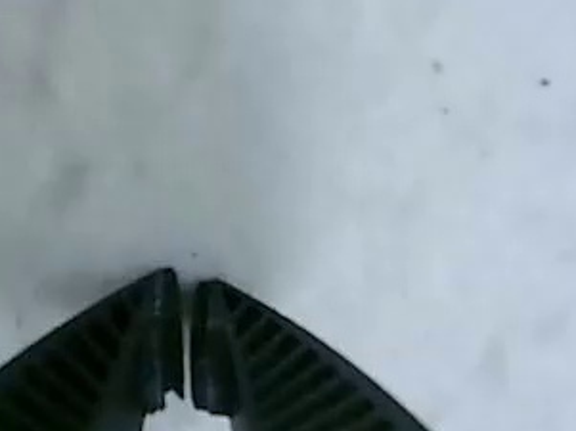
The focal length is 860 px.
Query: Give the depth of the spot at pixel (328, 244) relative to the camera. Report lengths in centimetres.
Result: 11.6
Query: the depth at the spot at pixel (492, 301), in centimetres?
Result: 12.1
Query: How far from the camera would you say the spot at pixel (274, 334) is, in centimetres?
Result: 11.0
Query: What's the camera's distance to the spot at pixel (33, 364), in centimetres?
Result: 10.1
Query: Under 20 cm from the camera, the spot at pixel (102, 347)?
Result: Yes.
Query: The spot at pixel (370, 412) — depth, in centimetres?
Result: 9.7
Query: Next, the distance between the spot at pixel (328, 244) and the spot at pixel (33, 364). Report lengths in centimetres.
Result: 4.1
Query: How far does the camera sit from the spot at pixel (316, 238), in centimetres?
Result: 11.5
